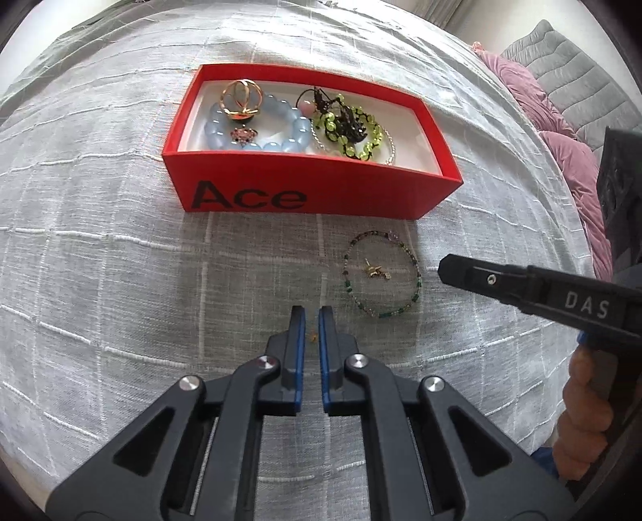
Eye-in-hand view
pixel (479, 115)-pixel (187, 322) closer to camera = pixel (187, 322)
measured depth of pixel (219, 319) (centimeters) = 13.1
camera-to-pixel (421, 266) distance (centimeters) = 17.5
